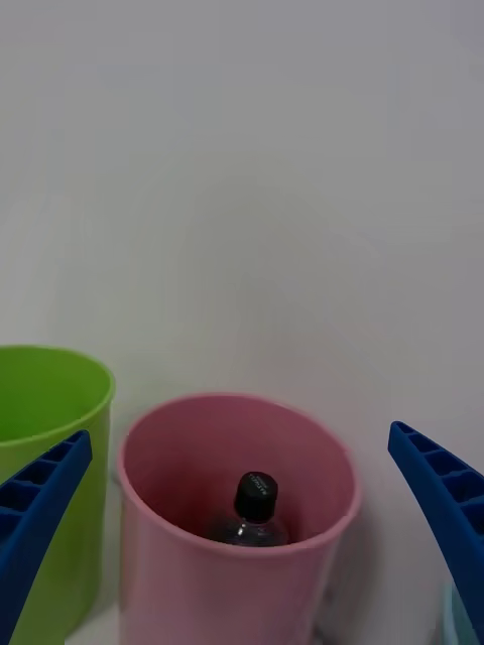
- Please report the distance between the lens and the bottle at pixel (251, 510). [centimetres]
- 29.6cm
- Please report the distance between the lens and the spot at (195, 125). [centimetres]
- 34.8cm
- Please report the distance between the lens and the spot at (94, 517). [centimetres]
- 34.3cm
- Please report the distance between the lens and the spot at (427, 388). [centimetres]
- 28.0cm
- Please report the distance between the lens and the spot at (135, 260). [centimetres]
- 41.7cm
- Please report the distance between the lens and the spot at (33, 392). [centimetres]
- 39.2cm
